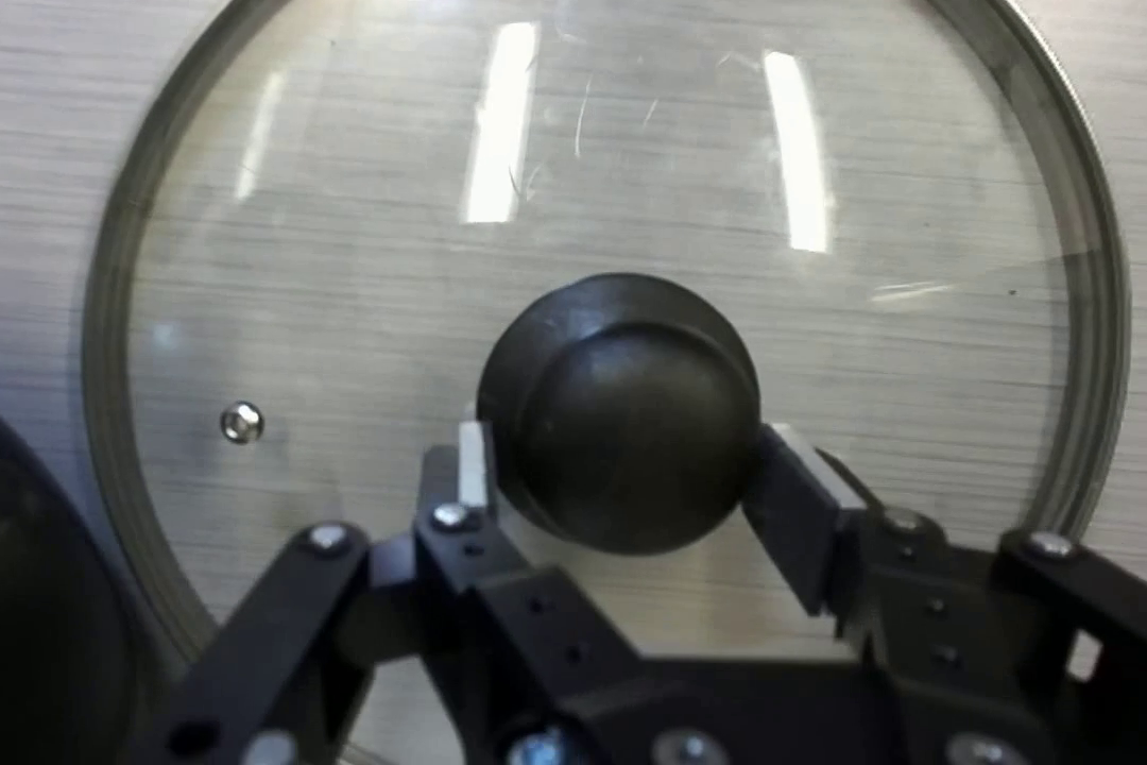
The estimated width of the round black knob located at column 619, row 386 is 2.2 in.
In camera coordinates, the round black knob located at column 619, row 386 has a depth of 5.8 in.
